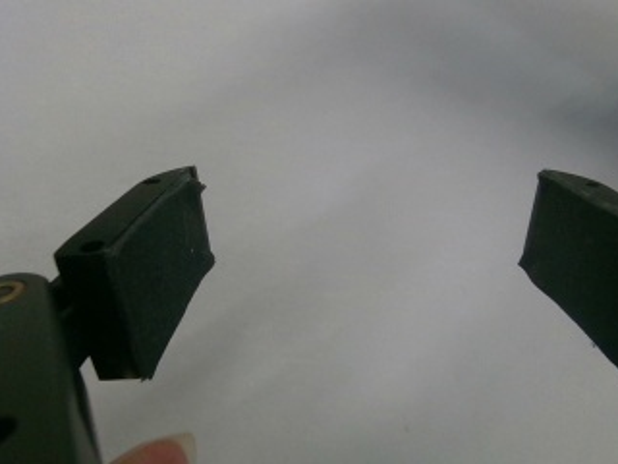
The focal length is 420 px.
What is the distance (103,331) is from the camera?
7.5 cm

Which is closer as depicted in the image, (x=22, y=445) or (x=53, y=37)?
(x=22, y=445)

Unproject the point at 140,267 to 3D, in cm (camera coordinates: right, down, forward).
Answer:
(-3.0, 0.6, 7.8)

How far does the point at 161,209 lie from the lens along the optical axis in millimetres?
86

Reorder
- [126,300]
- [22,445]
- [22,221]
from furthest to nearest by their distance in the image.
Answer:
[22,221] > [126,300] > [22,445]

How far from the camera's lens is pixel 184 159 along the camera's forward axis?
16.5 cm

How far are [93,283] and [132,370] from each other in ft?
0.06

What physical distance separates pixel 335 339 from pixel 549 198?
0.09m

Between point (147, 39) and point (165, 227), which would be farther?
point (147, 39)

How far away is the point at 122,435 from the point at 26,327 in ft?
0.24

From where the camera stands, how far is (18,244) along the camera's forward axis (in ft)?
0.45

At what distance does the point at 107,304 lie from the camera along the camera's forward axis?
7.3 cm

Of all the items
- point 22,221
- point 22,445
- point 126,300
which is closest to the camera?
point 22,445

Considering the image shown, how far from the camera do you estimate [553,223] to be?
84mm

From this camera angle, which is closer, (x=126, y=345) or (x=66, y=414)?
(x=66, y=414)

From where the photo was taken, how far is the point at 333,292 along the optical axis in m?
0.15

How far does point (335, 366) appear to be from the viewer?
0.463 feet

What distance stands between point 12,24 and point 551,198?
204mm

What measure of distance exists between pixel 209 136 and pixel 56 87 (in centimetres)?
5.8

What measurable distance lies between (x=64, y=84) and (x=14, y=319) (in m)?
0.13

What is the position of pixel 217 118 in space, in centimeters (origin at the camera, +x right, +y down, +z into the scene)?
(-3.8, -4.7, 17.8)

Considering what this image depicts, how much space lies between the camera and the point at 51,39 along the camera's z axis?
174 millimetres

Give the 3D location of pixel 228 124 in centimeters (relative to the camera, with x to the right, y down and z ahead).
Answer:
(-3.3, -4.5, 17.8)
